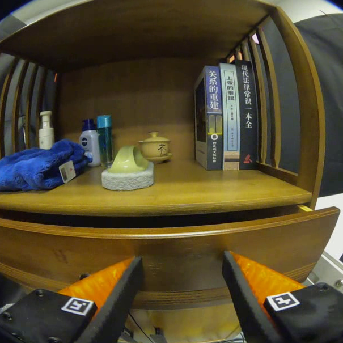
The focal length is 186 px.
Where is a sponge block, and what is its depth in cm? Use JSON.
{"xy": [128, 172], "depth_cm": 25.1}
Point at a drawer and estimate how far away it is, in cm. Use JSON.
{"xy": [152, 244], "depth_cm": 13.1}
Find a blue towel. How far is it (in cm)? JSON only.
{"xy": [36, 168], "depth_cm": 22.3}
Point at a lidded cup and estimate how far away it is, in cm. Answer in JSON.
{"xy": [155, 145], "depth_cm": 44.2}
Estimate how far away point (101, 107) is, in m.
0.494
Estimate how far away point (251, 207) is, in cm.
19.7
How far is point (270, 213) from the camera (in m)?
0.217
